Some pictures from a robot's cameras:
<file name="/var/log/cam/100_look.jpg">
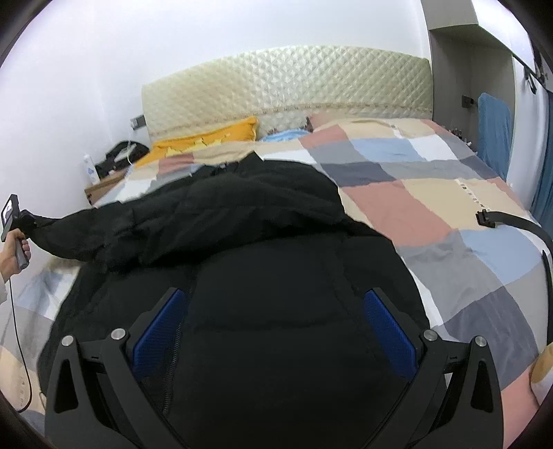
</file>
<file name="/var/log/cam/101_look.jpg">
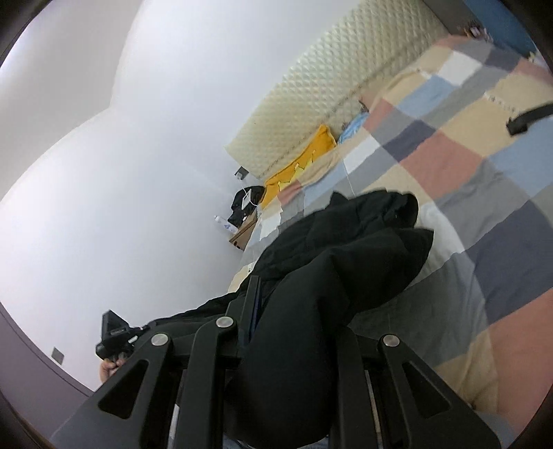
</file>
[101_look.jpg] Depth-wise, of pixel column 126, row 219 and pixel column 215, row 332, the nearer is pixel column 215, row 332.
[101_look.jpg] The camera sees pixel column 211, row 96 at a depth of 129.2 cm.
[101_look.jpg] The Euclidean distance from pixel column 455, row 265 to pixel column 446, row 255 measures 3.2 cm.
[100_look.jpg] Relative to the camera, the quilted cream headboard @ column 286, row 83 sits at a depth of 92.1 cm.
